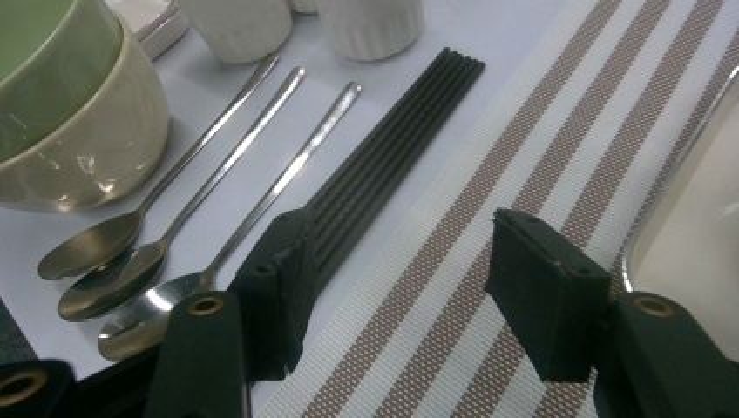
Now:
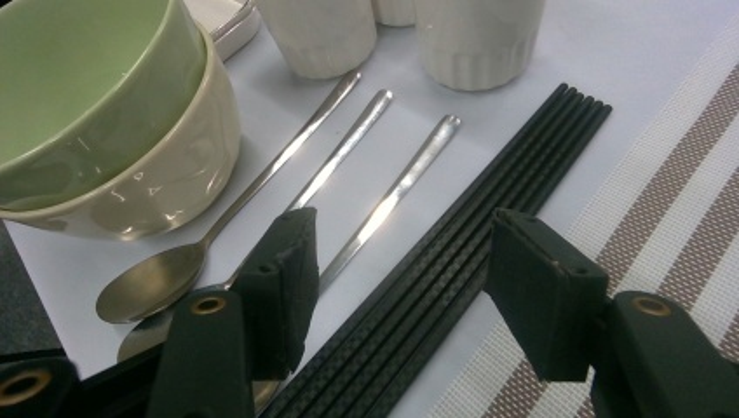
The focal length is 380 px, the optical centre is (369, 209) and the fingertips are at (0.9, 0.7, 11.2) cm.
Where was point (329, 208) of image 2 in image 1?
[249, 169]
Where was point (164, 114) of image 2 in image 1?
[82, 88]
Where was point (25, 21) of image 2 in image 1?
out of view
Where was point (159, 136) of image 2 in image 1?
[77, 107]
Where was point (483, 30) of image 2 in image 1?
[365, 3]
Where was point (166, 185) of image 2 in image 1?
[95, 155]
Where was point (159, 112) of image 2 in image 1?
[76, 86]
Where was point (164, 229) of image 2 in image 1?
[100, 198]
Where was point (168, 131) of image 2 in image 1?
[86, 102]
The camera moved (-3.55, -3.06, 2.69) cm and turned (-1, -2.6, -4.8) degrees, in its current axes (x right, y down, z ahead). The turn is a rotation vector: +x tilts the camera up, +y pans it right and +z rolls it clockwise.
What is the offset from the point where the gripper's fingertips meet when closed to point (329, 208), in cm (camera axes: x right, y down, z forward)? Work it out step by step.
Same point in image 1: (249, 169)
Lens distortion: small
Without the rotation = (249, 169) rotated by (1, 2.6, 4.8) degrees = (271, 154)
Disparity in x = 271 - 329 = -58 px
Pixels from centre = 271 - 369 = -98 px
Depth = (focal length * move right - pixels from centre * move ahead) / disparity = (380 * (-3.55) - (-98) * 2.69) / (-58) = (-1349 - (-263.62)) / (-58) = -1085.38 / (-58) = 18.7 cm
Right of the camera = (x - centre x) * depth / focal length = (329 - 369) * 18.7 / 380 = -2.0 cm
Down from the camera = (y - centre y) * depth / focal length = (208 - 209) * 18.7 / 380 = 0.0 cm
Offset = (right, down, depth) - fingertips = (-2.0, 0.0, 18.7) - (0.9, 0.7, 11.2) = (-2.9, -0.7, 7.5) cm
Would closing now pinch that exact spot? no
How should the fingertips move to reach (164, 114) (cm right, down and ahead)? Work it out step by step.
Same point in image 1: (82, 88)
Lens distortion: small
Without the rotation = (82, 88) rotated by (1, 2.6, 4.8) degrees = (117, 62)
Disparity in y = 62 - 114 = -52 px
Pixels from centre = 62 - 209 = -147 px
Depth = (focal length * move down - pixels from centre * move ahead) / disparity = (380 * (-3.06) - (-147) * 2.69) / (-52) = (-1162.8 - (-395.43)) / (-52) = -767.37 / (-52) = 14.8 cm
Right of the camera = (x - centre x) * depth / focal length = (164 - 369) * 14.8 / 380 = -8.0 cm
Down from the camera = (y - centre y) * depth / focal length = (114 - 209) * 14.8 / 380 = -3.7 cm
Offset = (right, down, depth) - fingertips = (-8.0, -3.7, 14.8) - (0.9, 0.7, 11.2) = (-8.9, -4.4, 3.6) cm
Would closing now pinch that exact spot? no
